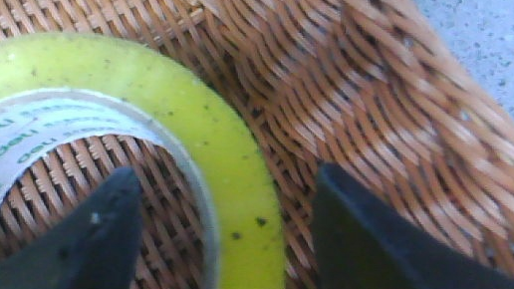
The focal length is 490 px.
What forward advance puts the fingertips level with the tape located at x=33, y=94?
0.5 inches.
To line the hand up with the tape located at x=33, y=94, how far left or right, and how far up or down?
A: left by 1.8 inches, then down by 1.1 inches B: left by 1.8 inches, then up by 1.1 inches C: right by 1.8 inches, then down by 1.1 inches D: right by 1.8 inches, then up by 1.1 inches
B
